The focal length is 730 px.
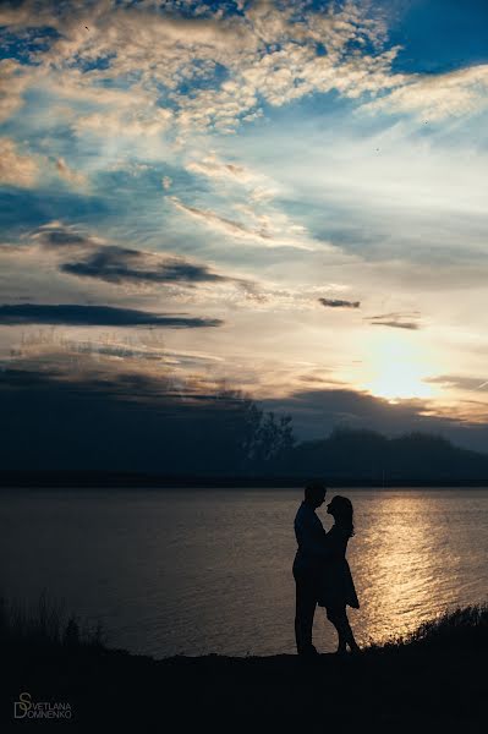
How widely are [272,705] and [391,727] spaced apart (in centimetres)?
170

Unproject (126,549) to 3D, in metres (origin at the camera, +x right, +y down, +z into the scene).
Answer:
(-10.27, 15.99, 64.12)

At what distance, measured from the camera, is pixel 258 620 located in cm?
3016

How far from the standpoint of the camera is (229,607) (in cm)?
3391

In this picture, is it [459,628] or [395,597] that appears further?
[395,597]

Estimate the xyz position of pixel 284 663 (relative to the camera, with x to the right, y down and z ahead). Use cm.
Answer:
(70, 511, 1265)

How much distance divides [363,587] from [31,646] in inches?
1260

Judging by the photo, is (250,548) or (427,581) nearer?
(427,581)

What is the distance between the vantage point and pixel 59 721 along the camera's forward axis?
9750 millimetres

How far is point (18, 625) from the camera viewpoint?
59.6ft

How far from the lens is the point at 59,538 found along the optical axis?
238 ft

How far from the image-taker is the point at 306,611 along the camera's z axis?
1155cm

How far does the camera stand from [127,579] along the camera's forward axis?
44531mm

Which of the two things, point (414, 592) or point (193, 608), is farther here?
point (414, 592)

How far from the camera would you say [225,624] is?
96.6 feet

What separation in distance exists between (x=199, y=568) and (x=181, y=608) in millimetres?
17811

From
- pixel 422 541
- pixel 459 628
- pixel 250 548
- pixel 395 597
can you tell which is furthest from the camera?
pixel 422 541

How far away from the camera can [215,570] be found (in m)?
49.8

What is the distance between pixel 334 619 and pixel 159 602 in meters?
25.7

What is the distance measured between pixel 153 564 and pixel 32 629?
35771mm

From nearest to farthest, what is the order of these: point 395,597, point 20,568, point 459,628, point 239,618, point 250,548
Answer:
point 459,628 < point 239,618 < point 395,597 < point 20,568 < point 250,548

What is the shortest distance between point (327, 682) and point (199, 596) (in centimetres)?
2822

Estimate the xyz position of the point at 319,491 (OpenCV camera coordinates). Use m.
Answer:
(1.16, 1.90, 11.21)
